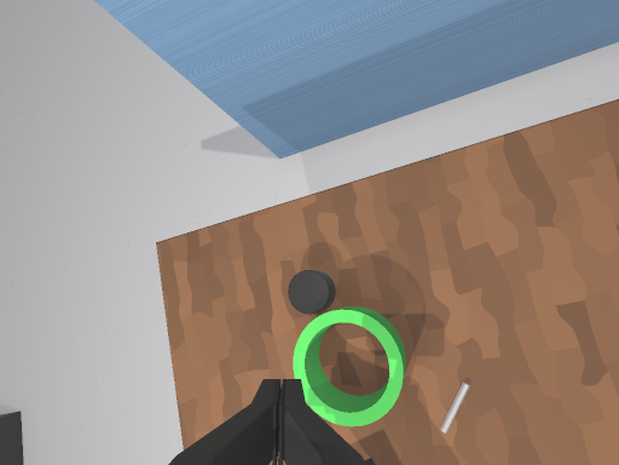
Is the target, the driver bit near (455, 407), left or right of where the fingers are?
right
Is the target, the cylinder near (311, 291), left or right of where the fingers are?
right
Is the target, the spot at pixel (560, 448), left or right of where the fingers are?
right
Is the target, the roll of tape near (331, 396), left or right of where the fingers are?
right
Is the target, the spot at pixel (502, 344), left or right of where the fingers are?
right
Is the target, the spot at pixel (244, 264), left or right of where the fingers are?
left
